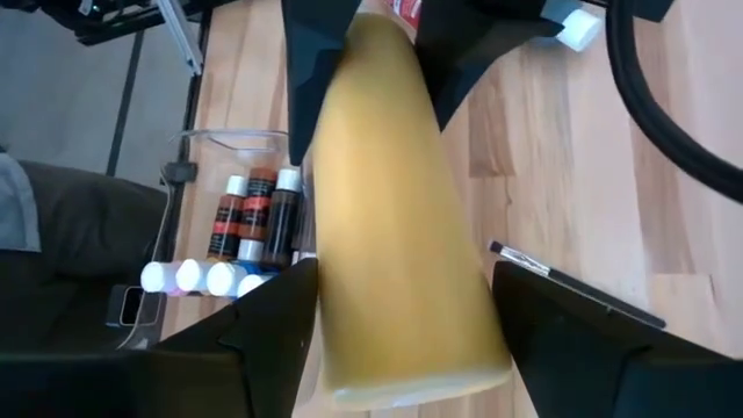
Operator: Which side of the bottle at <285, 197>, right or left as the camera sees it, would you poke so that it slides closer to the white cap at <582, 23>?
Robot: Left.
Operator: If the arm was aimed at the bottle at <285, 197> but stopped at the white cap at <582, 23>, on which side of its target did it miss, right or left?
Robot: Right.
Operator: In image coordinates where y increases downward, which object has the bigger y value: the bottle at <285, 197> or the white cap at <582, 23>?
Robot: The bottle.
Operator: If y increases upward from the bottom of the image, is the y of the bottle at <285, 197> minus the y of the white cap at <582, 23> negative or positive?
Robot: Negative.
